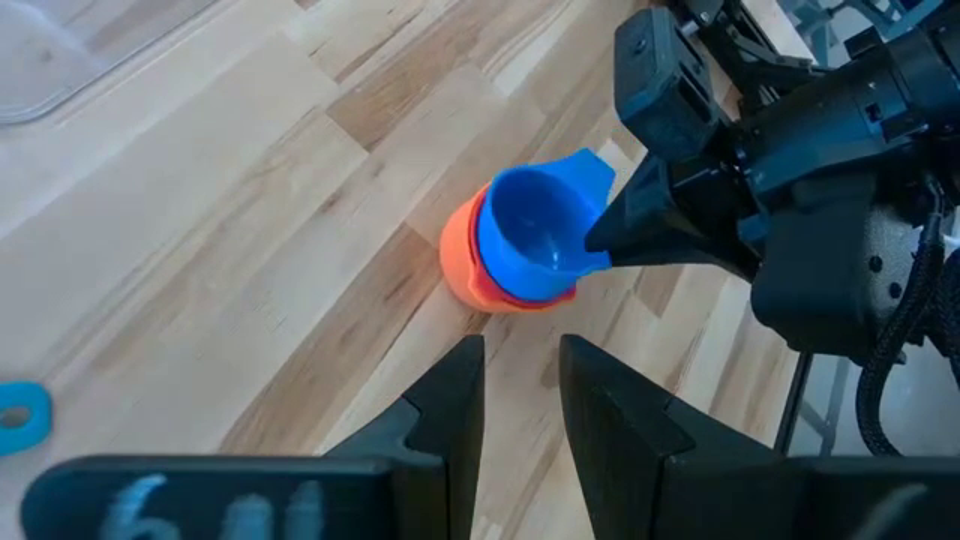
| the orange-red cup located at 468,278 forward distance from tips along the gripper's pointing direction | 172 millimetres |
| camera range to the blue cup located at 536,230 | 299 millimetres |
| the blue cup located at 536,230 L/R of the jaws | right |
